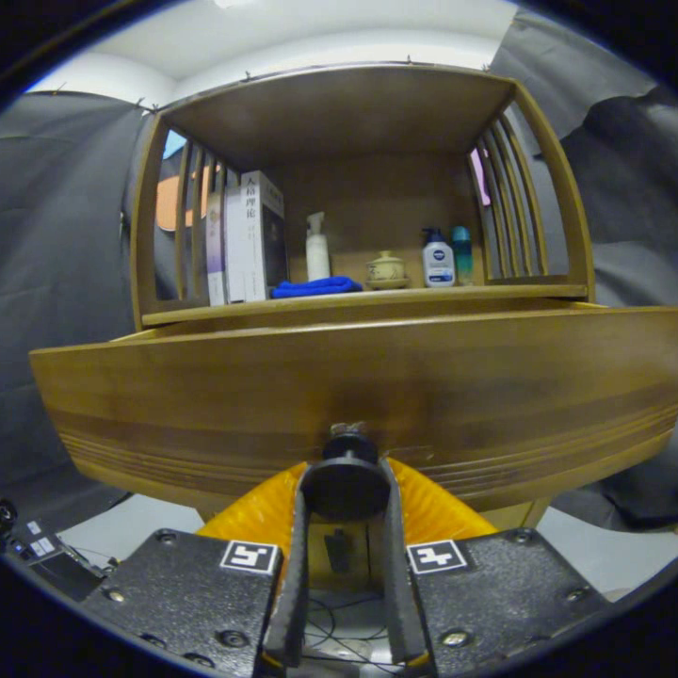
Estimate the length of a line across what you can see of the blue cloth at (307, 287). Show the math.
True size ≈ 14.4 cm
Opposite edges: (272, 291), (358, 282)
Apparent size = √((358 - 272)² + (291 - 282)²) = 86 px
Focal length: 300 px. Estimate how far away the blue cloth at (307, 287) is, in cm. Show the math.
Distance from the camera = focal length × true size / apparent size = 300 × 14.4 / 86 = 50.2 cm
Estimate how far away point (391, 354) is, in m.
0.131
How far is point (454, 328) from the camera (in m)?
0.127
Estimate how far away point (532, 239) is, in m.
0.378
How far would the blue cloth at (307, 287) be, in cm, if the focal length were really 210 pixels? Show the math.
Distance from the camera = focal length × true size / apparent size = 210 × 14.4 / 86 = 35.2 cm
